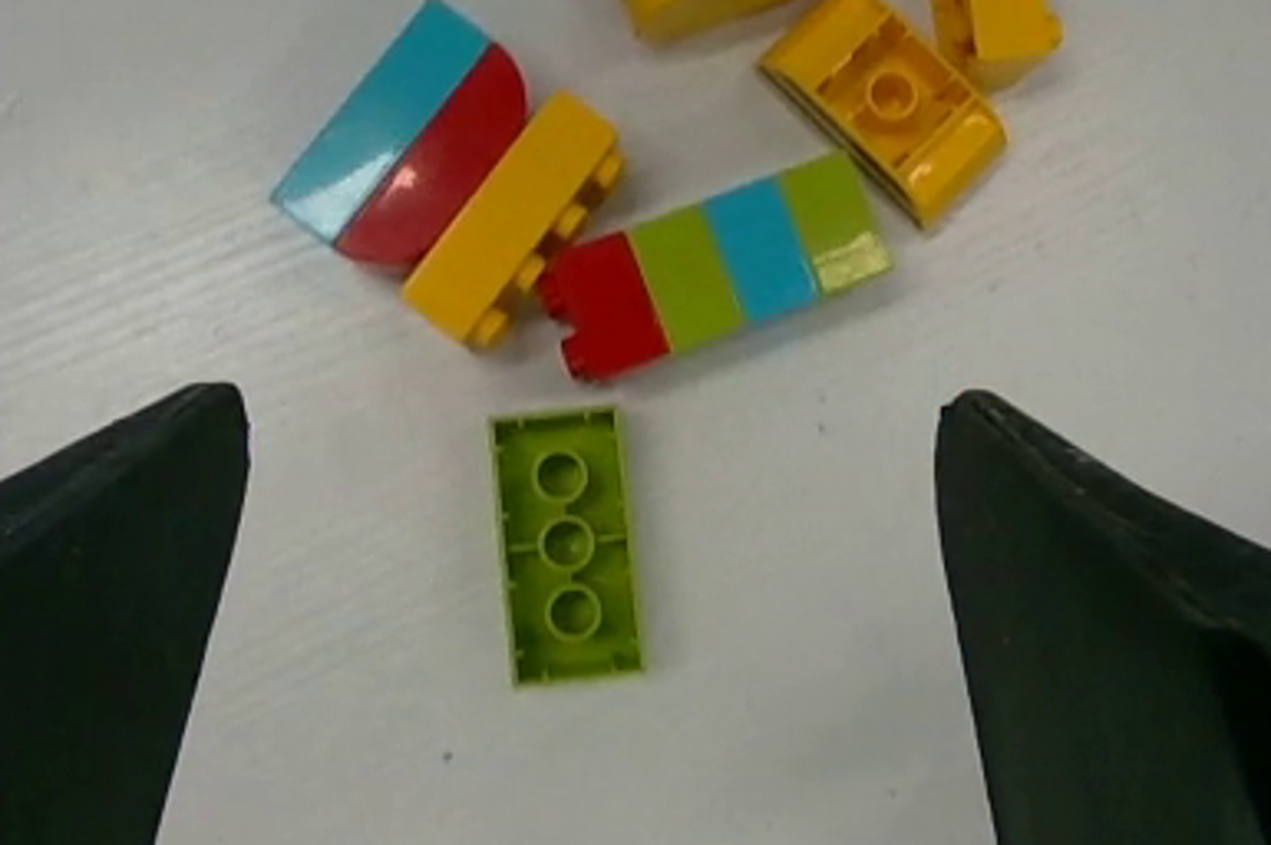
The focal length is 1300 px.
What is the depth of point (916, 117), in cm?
32.5
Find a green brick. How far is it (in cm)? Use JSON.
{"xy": [556, 460], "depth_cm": 30.9}
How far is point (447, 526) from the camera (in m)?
0.322
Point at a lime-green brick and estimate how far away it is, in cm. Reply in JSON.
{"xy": [675, 245], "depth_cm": 30.4}
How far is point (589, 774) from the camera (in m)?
0.315
